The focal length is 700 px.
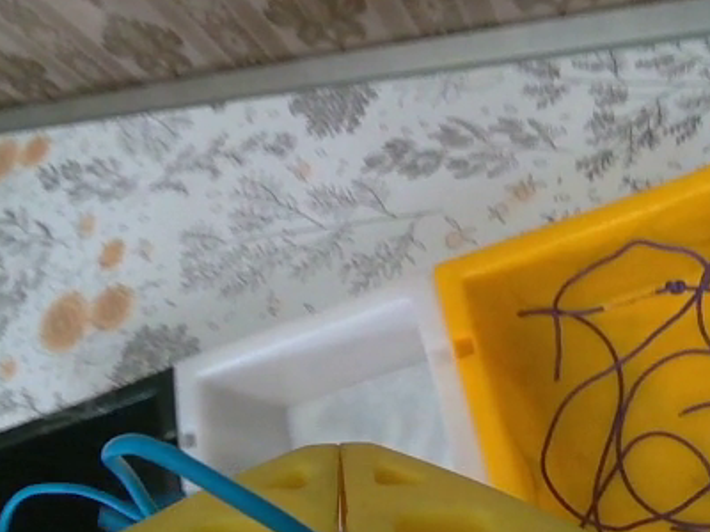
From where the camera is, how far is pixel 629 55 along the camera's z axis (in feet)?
1.13

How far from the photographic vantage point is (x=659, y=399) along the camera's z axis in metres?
0.29

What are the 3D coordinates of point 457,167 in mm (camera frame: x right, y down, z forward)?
(54, -52, 367)

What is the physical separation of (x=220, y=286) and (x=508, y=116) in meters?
0.19

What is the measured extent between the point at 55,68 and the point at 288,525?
1.797ft

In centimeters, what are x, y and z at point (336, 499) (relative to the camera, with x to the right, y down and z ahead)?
(-0.2, 2.5, 7.6)

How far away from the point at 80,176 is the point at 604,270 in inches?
14.94

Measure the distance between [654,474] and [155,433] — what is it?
0.20 metres

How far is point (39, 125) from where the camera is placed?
0.55 meters

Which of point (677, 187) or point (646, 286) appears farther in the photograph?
point (646, 286)

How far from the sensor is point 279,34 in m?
0.45

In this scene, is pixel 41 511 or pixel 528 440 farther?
pixel 41 511

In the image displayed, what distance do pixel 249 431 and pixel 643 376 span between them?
169 mm

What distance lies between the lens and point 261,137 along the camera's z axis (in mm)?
432

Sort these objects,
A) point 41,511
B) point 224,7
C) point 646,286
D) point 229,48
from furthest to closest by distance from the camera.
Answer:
point 229,48
point 224,7
point 41,511
point 646,286

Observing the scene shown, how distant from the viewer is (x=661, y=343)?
295 millimetres

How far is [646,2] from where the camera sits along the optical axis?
0.37 m

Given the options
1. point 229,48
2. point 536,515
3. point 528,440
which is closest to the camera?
point 536,515

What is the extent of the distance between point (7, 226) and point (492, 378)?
0.41 metres

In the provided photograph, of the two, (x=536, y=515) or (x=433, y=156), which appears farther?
(x=433, y=156)

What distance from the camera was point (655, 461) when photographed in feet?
0.92

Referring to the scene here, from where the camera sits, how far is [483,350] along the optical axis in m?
0.25

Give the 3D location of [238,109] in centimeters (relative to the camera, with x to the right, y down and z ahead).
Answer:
(-7.7, -10.4, 45.0)
